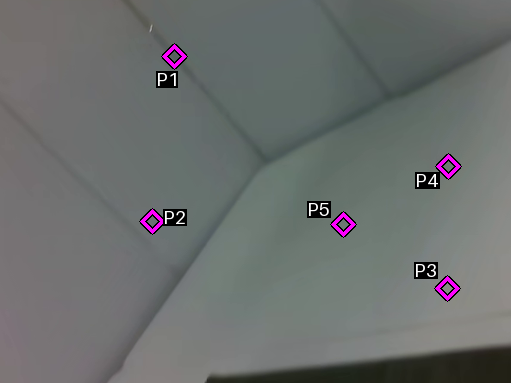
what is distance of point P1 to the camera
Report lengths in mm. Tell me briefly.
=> Point P1 sits 1200 mm from the camera.
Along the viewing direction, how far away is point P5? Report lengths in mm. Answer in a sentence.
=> The photo places point P5 at a depth of 720 mm.
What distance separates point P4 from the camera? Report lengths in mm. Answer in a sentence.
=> By my estimate, point P4 is 645 mm from the camera.
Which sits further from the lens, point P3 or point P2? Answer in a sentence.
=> Out of point P2 and point P3, the one further from the camera is point P2.
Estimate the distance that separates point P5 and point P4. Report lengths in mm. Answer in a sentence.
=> Point P4 lies at a distance from point P5 of about 159 mm.
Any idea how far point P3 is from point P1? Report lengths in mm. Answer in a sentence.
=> Measured in 3D, the distance from point P3 to point P1 is 903 mm.
